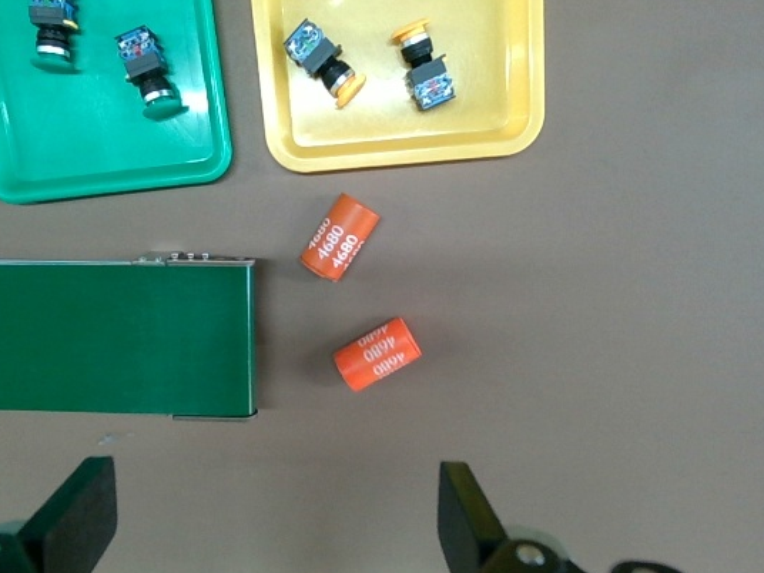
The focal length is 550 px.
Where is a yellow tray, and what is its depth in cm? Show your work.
Location: (429, 137)
Edge pixels: (257, 52), (543, 52)
Size in pixels = 543 - 257 = 286 px
True size ≈ 26.7 cm
Distance from the camera = focal length * true size / size in pixels = 550 * 26.7 / 286 = 51.3 cm
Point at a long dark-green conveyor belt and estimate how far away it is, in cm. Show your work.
Location: (46, 337)
Edge pixels: (58, 261), (58, 411)
Size in pixels = 411 - 261 = 150 px
True size ≈ 15.0 cm
Distance from the camera = focal length * true size / size in pixels = 550 * 15.0 / 150 = 55.0 cm
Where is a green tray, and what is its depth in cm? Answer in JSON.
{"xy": [74, 144], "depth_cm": 56.1}
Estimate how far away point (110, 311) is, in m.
0.521
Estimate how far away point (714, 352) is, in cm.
57.5
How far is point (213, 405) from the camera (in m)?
0.538
